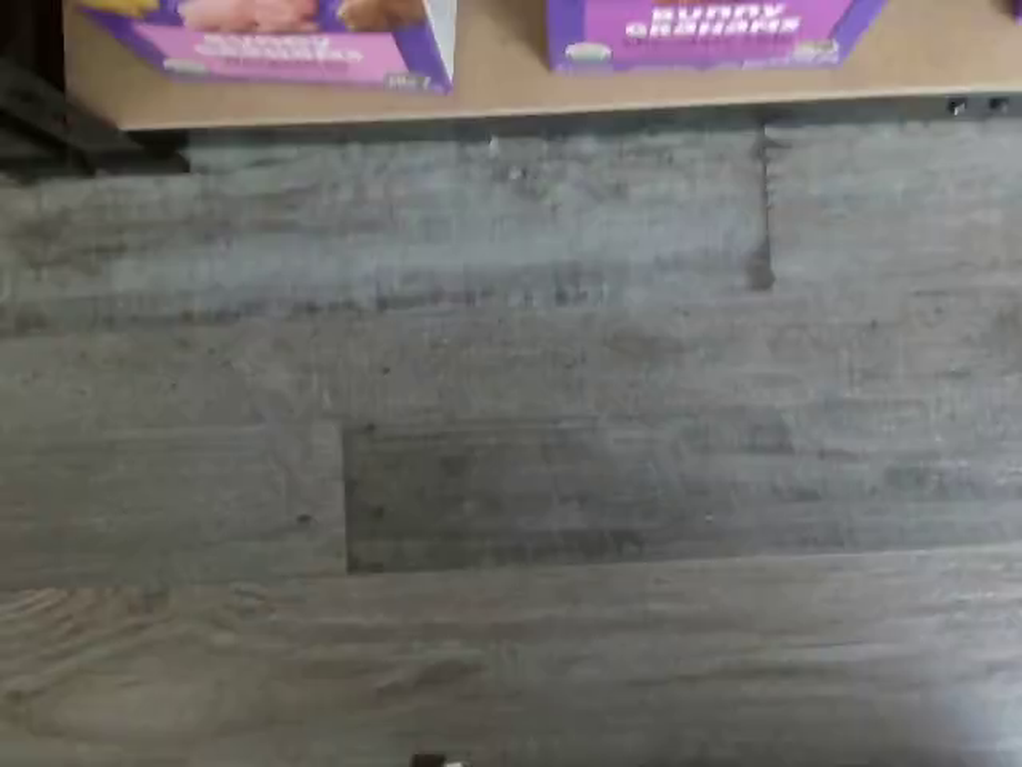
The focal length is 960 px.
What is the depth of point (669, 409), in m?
0.527
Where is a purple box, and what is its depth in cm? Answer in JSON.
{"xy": [598, 35], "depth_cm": 41.5}
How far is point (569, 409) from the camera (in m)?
0.530
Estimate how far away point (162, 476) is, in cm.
54.2
